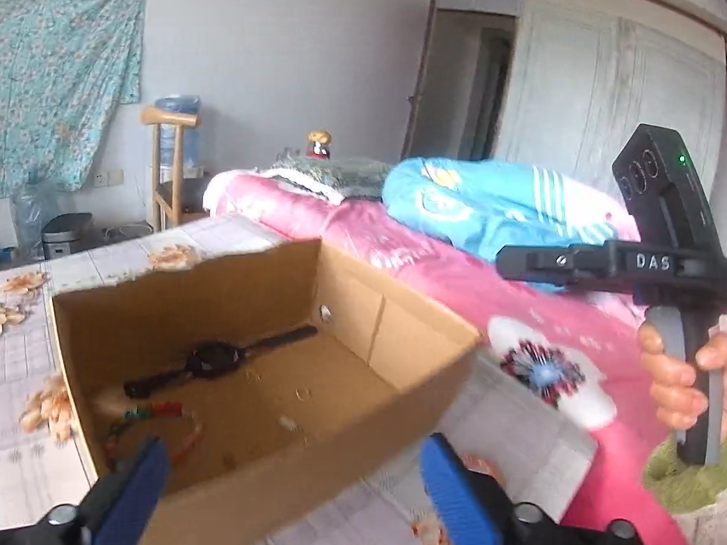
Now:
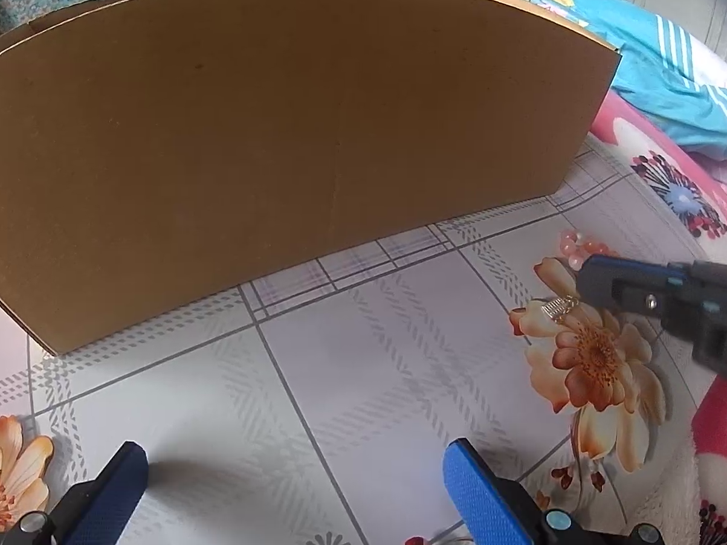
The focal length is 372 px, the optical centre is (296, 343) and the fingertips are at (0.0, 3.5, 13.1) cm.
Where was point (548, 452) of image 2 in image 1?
out of view
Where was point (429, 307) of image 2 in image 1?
[368, 535]
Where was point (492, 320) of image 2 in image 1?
[401, 532]
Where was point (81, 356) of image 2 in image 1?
out of view
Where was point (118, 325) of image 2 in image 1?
out of view
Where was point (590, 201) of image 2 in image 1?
[465, 418]
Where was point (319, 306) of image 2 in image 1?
out of view
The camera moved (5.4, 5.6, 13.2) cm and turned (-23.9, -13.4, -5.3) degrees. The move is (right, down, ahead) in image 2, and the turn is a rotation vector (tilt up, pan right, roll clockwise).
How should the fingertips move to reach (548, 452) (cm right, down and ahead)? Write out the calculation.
Same point in image 1: out of view, so can't triangulate
Depth ~ 11.4 cm
Right of the camera ~ 9.6 cm
Down from the camera ~ 4.1 cm
Offset = (right, down, depth) - fingertips = (9.6, 4.1, 11.4) - (0.0, 3.5, 13.1) = (9.6, 0.6, -1.7) cm
Is that point where the fingertips would close? no
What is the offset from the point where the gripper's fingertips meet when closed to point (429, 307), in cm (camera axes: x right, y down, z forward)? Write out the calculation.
Same point in image 1: (368, 535)
Lens distortion: too large to triangulate
Depth ~ 14.5 cm
Right of the camera ~ 5.4 cm
Down from the camera ~ -1.5 cm
Offset = (right, down, depth) - fingertips = (5.4, -1.5, 14.5) - (0.0, 3.5, 13.1) = (5.4, -5.0, 1.4) cm
Is that point where the fingertips would close? no
